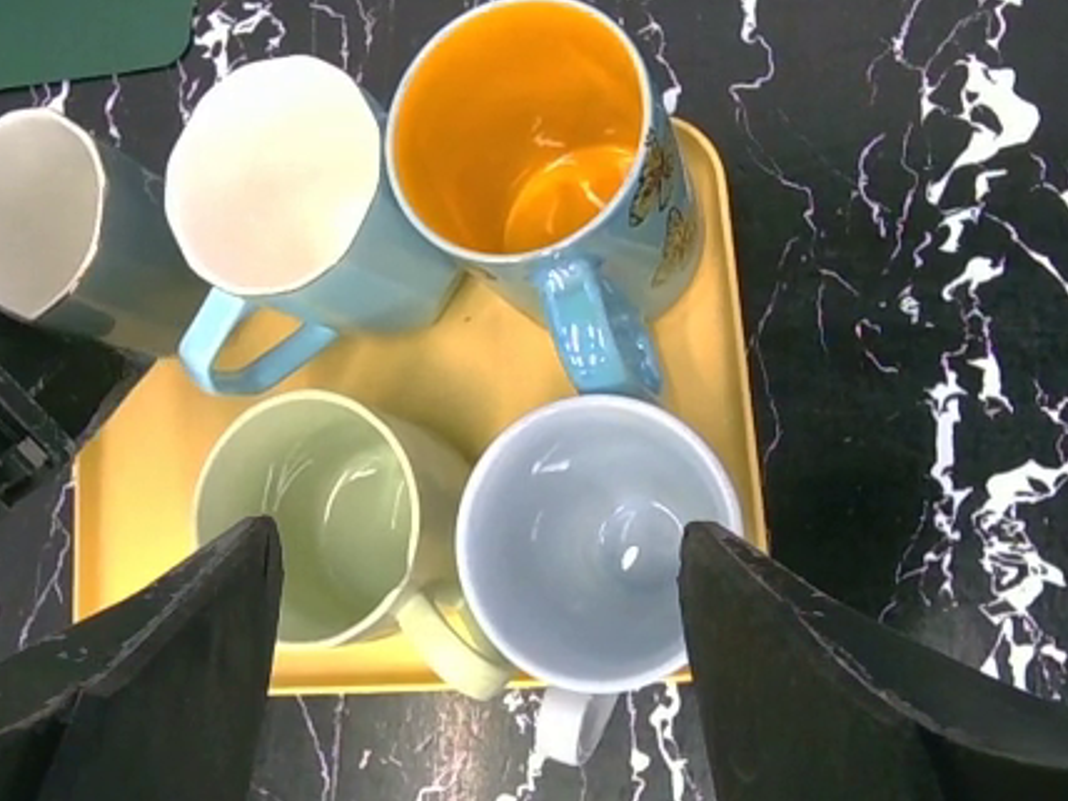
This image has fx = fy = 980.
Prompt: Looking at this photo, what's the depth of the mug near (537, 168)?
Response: 393 mm

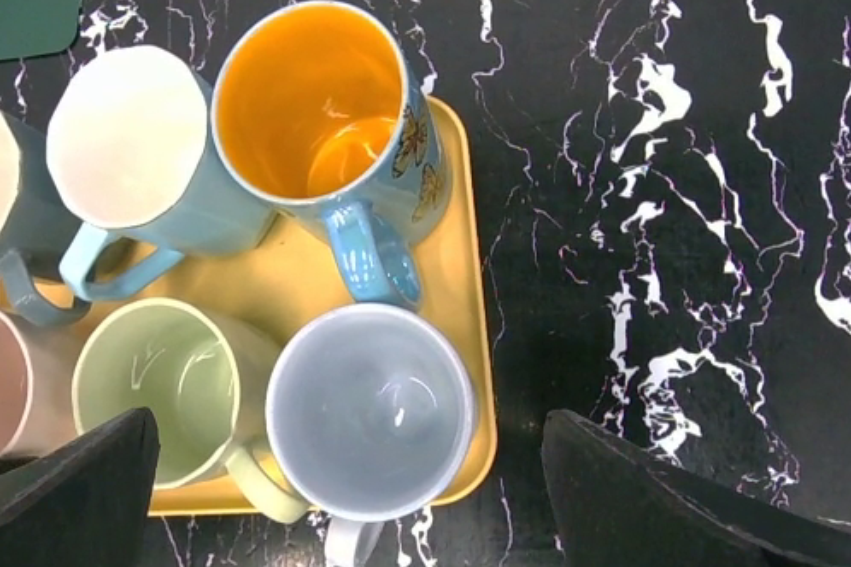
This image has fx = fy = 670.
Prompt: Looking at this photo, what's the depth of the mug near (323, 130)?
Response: 361 mm

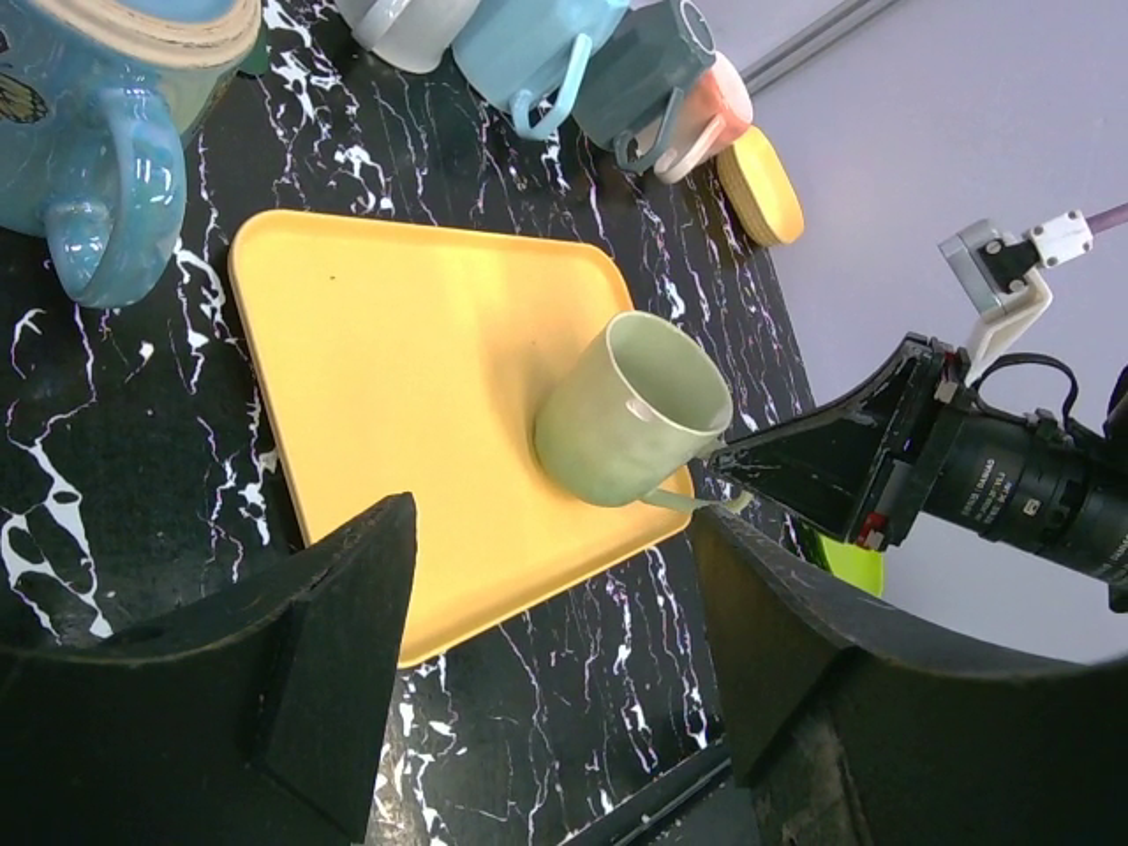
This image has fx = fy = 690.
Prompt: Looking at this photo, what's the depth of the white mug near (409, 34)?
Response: 413 mm

